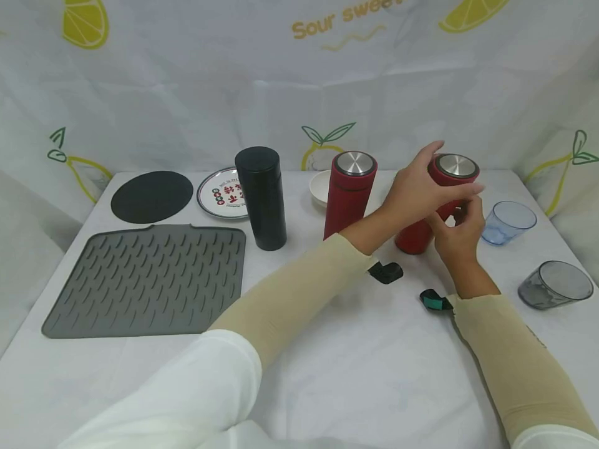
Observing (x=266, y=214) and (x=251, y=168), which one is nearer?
(x=251, y=168)

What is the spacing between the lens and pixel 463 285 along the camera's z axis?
0.446 meters

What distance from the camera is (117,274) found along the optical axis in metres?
0.546

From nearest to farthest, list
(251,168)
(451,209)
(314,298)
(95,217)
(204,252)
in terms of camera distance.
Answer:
(314,298), (251,168), (451,209), (204,252), (95,217)

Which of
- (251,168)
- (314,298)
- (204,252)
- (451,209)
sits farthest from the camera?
(204,252)

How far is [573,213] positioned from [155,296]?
0.823 meters

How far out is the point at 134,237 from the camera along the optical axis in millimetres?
597

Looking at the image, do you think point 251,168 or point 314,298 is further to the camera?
point 251,168

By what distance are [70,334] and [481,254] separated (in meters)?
0.751

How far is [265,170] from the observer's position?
42.2 cm

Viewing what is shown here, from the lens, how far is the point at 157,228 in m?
0.610

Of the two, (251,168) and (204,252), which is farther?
(204,252)

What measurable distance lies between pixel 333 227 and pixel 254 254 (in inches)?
6.75

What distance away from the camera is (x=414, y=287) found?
20.20 inches

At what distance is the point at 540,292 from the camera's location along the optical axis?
0.466 m

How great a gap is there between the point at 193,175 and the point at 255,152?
15.95 inches

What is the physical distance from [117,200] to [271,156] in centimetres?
44.6

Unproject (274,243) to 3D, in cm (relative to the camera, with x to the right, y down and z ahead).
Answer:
(-4.8, 4.0, 56.7)

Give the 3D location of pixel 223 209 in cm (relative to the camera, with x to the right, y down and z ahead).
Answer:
(-16.7, -3.7, 64.0)

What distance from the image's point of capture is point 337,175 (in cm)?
42.4

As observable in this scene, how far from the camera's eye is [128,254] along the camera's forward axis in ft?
1.872

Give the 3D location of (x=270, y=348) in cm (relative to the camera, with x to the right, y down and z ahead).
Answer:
(-3.6, 17.0, 36.0)

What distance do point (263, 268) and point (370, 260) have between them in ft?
0.746
